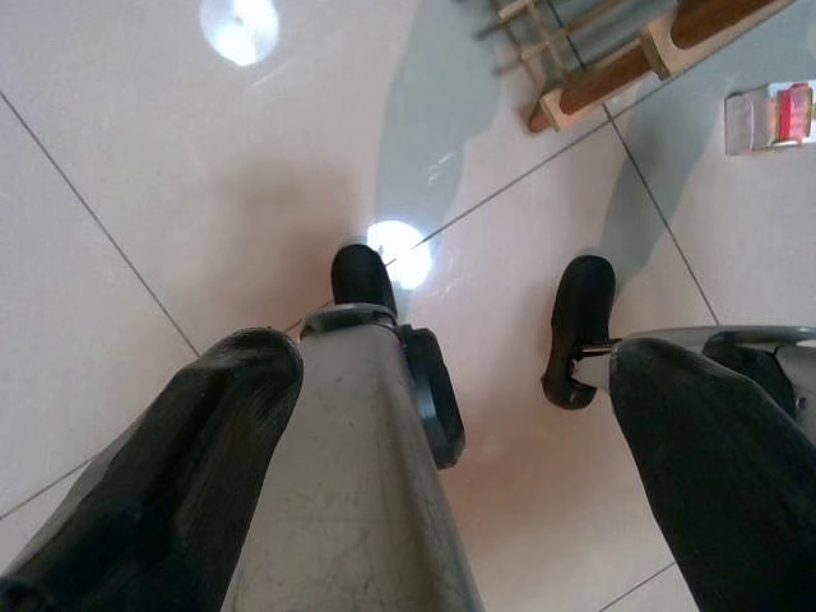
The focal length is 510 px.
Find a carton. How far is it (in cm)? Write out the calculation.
Pixel: (770, 119)
Endpoints: (765, 84), (775, 147)
Size in the image = √((775 - 765)² + (147 - 84)²) = 64 px
Physical size ≈ 7.2 cm
Depth = focal length × physical size / size in the image = 510 × 7.2 / 64 = 57.4 cm
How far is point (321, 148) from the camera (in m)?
0.600
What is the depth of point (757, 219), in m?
0.669
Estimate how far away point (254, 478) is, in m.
0.083
